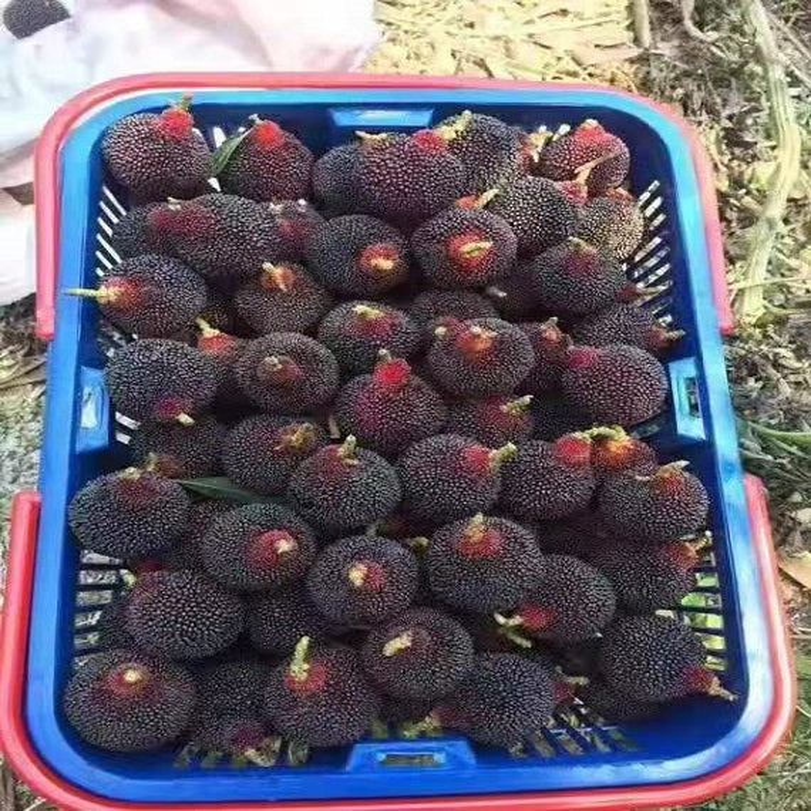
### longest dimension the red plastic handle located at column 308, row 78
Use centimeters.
22.4 cm

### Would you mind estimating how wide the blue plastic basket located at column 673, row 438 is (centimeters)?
22.7 cm

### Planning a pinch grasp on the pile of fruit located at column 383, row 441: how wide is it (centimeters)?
18.5 cm

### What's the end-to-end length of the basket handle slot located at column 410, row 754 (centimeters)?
3.6 cm

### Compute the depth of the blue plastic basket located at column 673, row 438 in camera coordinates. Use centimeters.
53.5 cm

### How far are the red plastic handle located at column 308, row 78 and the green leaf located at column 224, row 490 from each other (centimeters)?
15.4 cm

